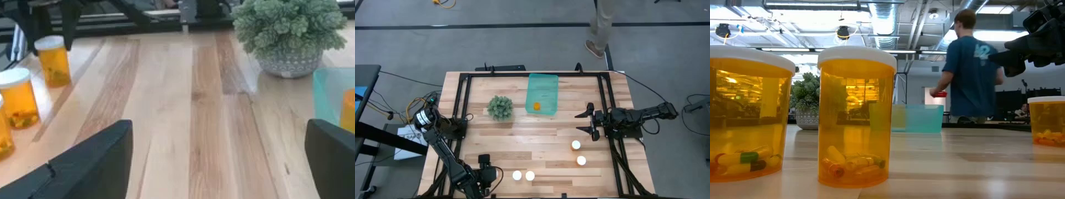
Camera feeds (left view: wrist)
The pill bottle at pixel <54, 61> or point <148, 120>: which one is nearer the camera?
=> point <148, 120>
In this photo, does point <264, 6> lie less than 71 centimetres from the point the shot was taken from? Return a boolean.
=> true
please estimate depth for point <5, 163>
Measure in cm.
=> 39.2 centimetres
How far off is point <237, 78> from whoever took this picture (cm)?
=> 53.0 centimetres
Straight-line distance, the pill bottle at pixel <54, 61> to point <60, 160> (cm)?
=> 49.7 centimetres
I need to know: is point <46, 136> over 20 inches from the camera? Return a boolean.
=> false
